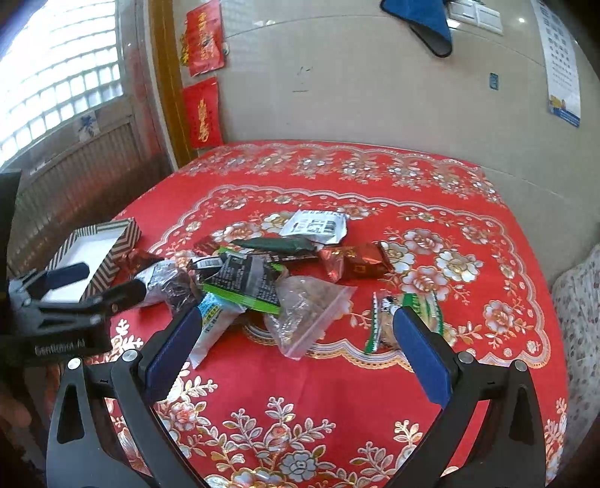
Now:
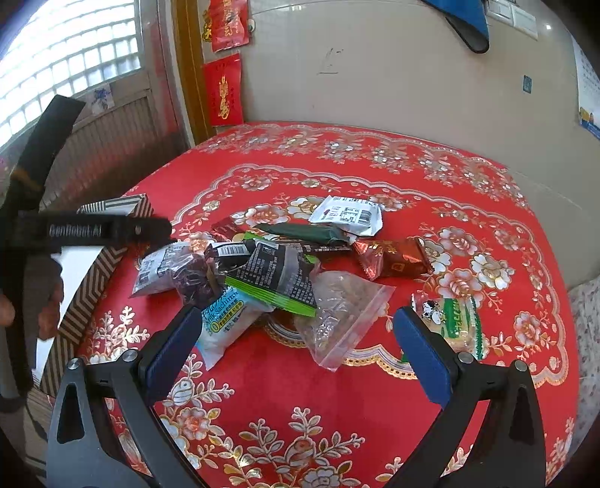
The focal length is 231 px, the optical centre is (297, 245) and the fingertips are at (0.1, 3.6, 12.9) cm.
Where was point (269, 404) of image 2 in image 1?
[248, 396]
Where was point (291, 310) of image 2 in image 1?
[258, 309]
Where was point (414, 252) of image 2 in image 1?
[374, 255]
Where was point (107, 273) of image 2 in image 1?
[102, 291]
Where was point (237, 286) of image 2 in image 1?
[213, 292]
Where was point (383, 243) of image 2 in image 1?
[344, 249]
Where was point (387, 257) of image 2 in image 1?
[348, 261]
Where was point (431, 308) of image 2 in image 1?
[389, 303]
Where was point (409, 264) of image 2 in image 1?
[370, 266]
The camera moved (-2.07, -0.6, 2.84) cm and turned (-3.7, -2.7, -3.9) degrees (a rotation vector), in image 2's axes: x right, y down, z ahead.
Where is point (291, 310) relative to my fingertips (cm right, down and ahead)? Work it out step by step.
In image 1: (258, 309)
Lens distortion: too large to triangulate
Estimated depth ≈ 14.4 cm
Right of the camera = (x - centre x) * depth / focal length = (291 - 297) * 14.4 / 231 = -0.4 cm
Down from the camera = (y - centre y) * depth / focal length = (310 - 245) * 14.4 / 231 = 4.1 cm
From the fingertips = (right, down, depth) - fingertips = (-0.4, 4.1, 14.4) - (0.1, 3.6, 12.9) = (-0.5, 0.5, 1.5) cm
Between the fingers? maybe
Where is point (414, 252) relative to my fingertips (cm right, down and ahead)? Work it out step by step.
In image 1: (374, 255)
Lens distortion: too large to triangulate
Estimated depth ≈ 20.2 cm
Right of the camera ≈ 11.2 cm
Down from the camera ≈ 0.7 cm
From the fingertips = (right, down, depth) - fingertips = (11.2, 0.7, 20.2) - (0.1, 3.6, 12.9) = (11.1, -2.9, 7.3) cm
Between the fingers? no
